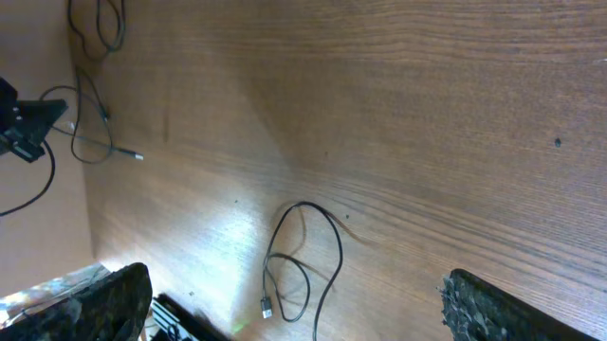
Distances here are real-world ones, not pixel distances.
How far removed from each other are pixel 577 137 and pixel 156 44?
1.880ft

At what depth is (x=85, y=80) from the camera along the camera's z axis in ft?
2.33

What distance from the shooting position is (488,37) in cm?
24.9

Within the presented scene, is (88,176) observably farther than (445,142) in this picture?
Yes

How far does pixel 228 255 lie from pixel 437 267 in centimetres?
32.4

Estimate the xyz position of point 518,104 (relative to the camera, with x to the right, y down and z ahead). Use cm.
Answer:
(17.5, -5.2, 24.5)

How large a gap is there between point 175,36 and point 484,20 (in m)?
0.43

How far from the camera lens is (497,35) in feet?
0.81

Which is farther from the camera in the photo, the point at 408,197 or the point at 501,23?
the point at 408,197

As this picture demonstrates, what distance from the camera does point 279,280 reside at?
440 mm

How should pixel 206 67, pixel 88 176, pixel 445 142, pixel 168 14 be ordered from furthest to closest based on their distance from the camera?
pixel 88 176, pixel 168 14, pixel 206 67, pixel 445 142

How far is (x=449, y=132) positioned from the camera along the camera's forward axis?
27.8 cm

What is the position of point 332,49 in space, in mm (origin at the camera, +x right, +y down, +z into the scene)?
(34, -130, 333)

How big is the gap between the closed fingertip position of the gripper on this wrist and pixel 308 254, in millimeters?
313

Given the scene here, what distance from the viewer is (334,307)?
1.277ft

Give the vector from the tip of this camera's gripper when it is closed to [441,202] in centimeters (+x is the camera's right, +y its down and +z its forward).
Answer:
(13.4, -0.4, 19.7)

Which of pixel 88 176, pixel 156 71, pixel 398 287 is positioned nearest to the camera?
pixel 398 287

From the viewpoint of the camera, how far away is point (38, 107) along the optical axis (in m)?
0.47

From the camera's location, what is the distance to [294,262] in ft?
1.36

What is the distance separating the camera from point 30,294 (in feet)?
6.82

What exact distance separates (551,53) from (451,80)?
6.9 centimetres

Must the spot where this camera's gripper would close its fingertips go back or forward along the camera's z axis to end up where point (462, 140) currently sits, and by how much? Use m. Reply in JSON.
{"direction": "forward", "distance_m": 0.178}

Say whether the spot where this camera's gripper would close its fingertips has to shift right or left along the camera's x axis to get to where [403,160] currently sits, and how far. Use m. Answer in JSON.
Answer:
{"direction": "right", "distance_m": 0.103}

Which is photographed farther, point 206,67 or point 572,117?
point 206,67

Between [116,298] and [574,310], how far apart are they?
32.5cm

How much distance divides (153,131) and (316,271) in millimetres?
398

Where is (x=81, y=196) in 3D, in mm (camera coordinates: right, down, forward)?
(-591, 72, 820)
